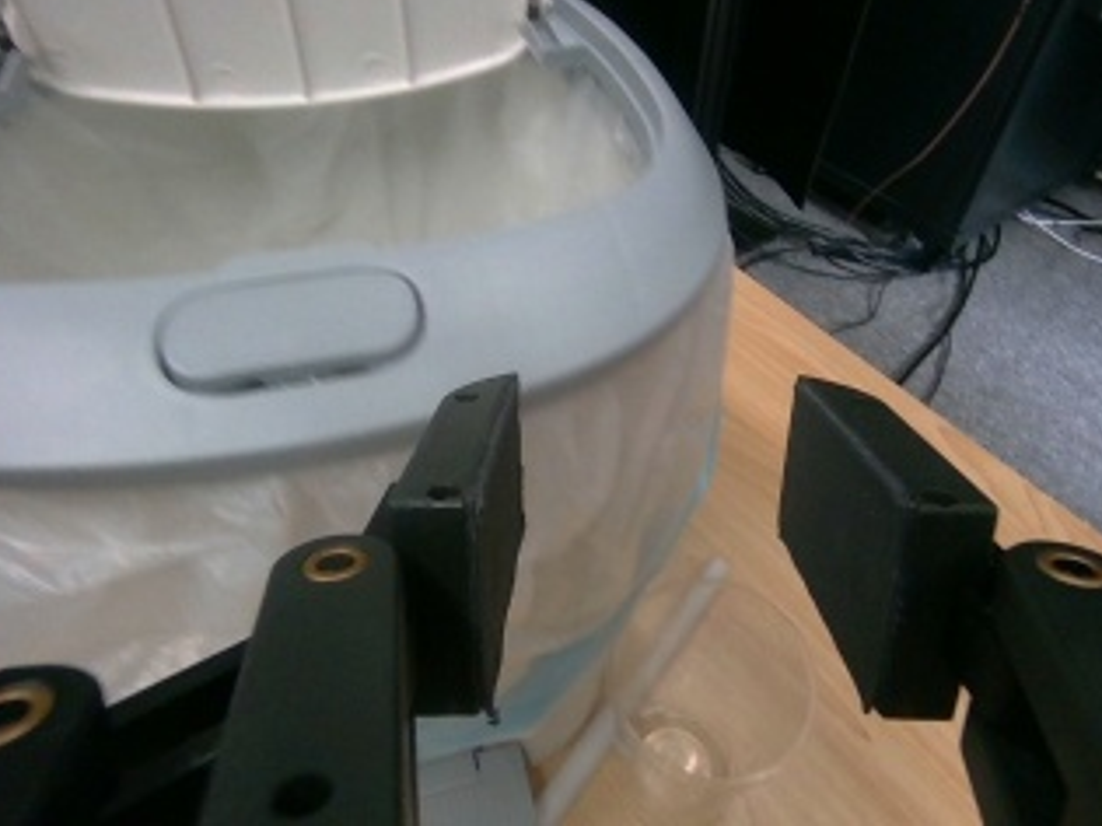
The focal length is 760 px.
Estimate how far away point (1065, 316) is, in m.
1.510
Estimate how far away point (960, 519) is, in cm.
7.1
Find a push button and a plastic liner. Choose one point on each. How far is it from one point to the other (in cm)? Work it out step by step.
Push button: pixel (292, 323), depth ≈ 12.2 cm
Plastic liner: pixel (278, 530), depth ≈ 12.5 cm
Gap in the image plane ≈ 3.4 cm
Depth gap = 12.5 - 12.2 = 0.3 cm
Distance = sqrt(gap in the image plane^2 + depth gap^2) = sqrt(3.4^2 + 0.3^2) = 3.4 cm
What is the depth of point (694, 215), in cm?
15.6
